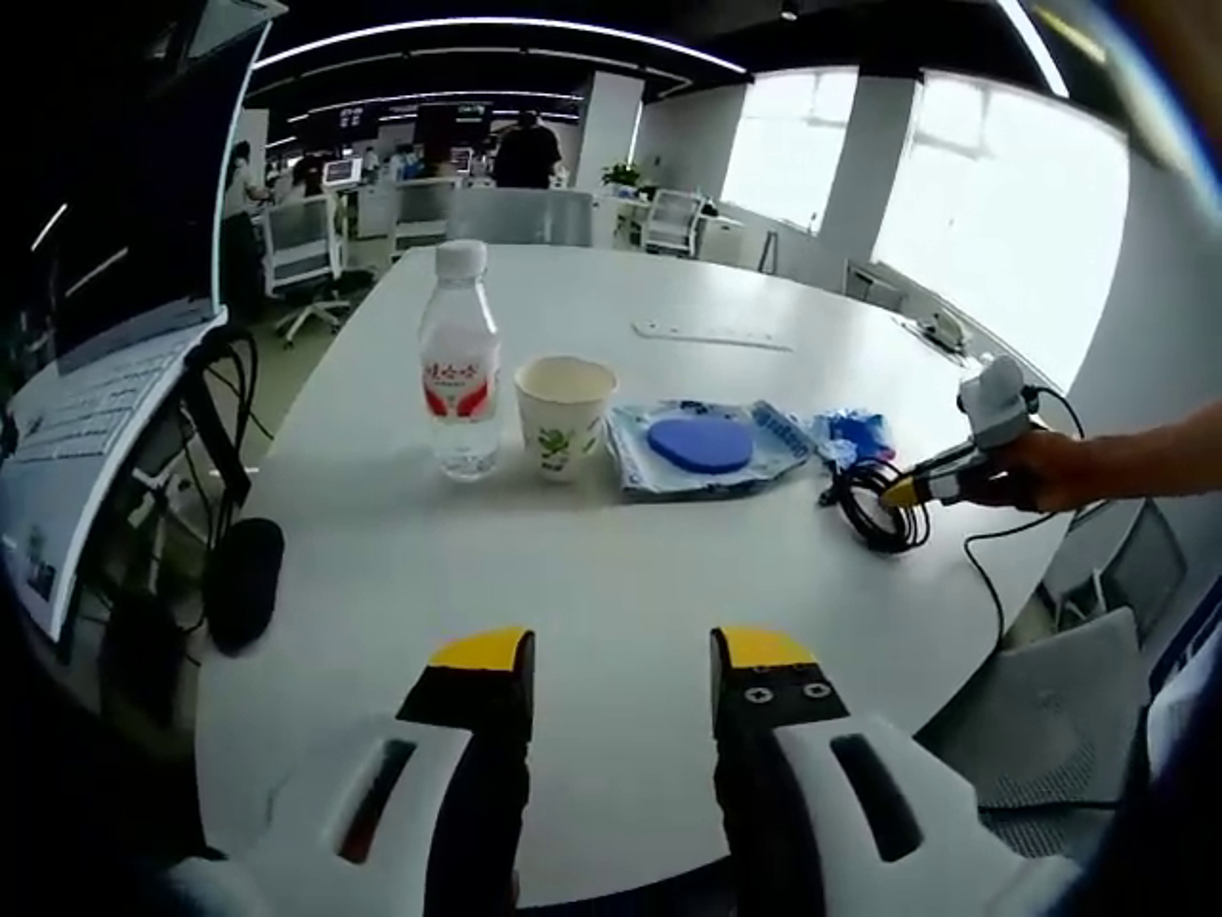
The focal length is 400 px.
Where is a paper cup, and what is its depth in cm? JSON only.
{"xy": [554, 447], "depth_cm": 28.9}
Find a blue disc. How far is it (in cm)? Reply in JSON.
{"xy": [697, 444], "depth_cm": 36.9}
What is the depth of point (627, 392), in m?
0.441
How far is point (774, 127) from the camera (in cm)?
291.6
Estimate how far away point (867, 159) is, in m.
2.051
